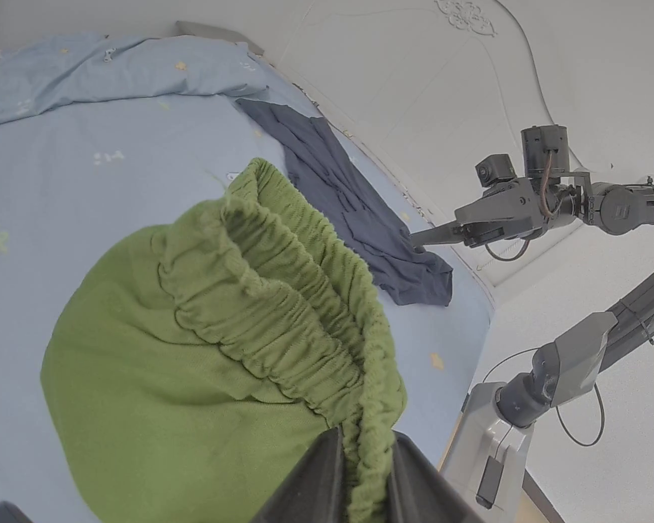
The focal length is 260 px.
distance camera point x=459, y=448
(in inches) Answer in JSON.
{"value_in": 12.2}
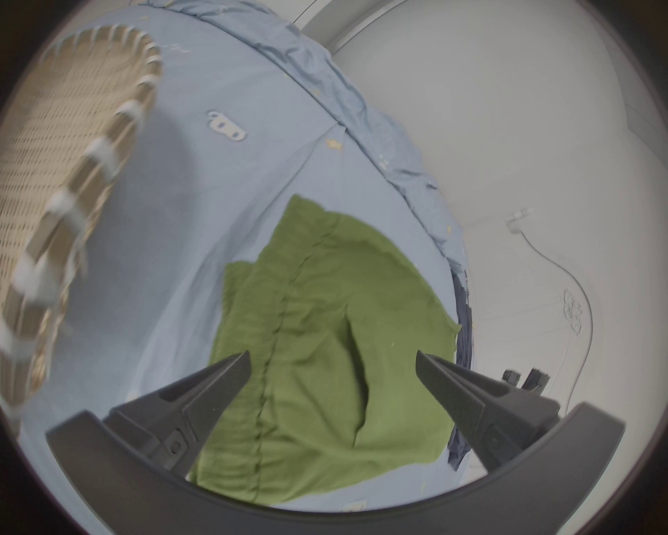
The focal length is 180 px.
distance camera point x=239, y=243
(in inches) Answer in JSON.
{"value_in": 5.0}
